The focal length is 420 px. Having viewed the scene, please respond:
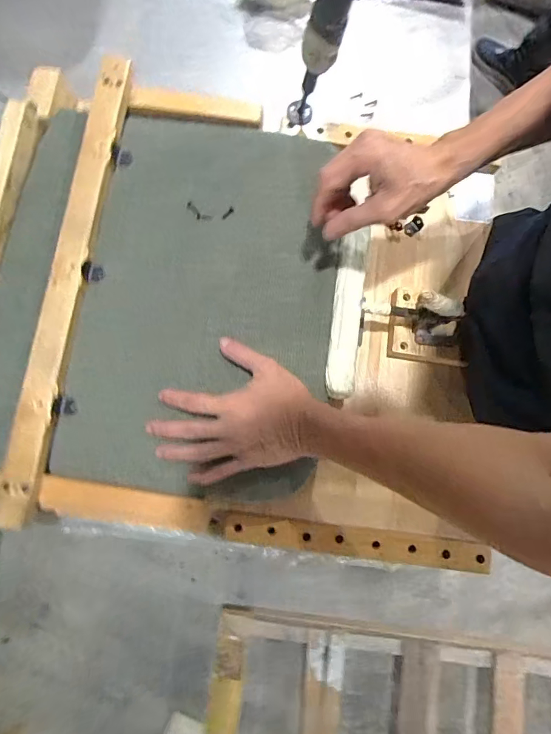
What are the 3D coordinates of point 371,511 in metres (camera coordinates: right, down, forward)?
(0.112, 0.169, 0.497)

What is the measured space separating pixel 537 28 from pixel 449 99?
117.5 centimetres

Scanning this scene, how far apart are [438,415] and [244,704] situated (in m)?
1.065

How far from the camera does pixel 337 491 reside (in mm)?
504

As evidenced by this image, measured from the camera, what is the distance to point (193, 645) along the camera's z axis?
1127mm

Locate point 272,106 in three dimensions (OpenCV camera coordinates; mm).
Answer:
(-4, -389, 634)

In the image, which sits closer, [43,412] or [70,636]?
[43,412]

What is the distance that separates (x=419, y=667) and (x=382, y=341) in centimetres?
95.2

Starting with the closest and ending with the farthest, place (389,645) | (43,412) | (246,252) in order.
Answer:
(43,412)
(246,252)
(389,645)

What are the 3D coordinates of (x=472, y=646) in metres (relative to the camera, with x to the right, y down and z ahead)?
(0.509, 0.722, 1.095)

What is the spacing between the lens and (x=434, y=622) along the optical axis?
114.3cm

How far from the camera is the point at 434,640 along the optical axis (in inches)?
42.79

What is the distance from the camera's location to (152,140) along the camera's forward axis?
19.98 inches

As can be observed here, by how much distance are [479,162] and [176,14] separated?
518 mm

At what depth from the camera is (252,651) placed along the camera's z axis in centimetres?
105.2

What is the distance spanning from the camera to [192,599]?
1.150 metres

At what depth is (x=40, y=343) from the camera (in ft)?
1.438

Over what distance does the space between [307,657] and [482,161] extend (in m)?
1.121

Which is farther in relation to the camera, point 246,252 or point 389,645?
point 389,645

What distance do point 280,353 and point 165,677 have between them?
109.6 cm

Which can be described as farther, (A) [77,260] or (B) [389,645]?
(B) [389,645]

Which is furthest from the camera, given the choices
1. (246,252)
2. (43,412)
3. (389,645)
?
(389,645)

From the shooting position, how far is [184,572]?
1166 mm
